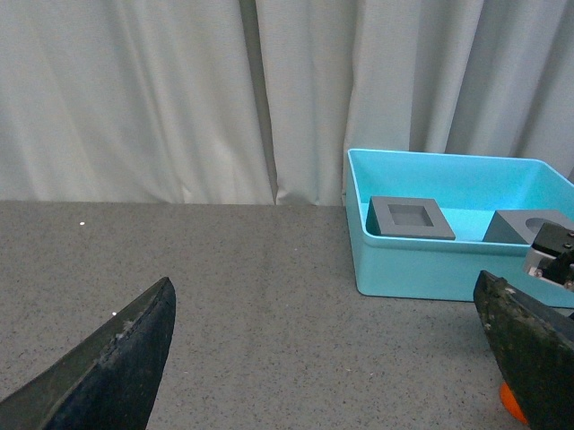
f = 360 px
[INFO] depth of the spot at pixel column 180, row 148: 22.6 inches
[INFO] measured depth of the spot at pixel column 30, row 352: 14.9 inches
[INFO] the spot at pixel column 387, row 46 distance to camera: 19.1 inches
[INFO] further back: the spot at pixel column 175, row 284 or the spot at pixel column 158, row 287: the spot at pixel column 175, row 284
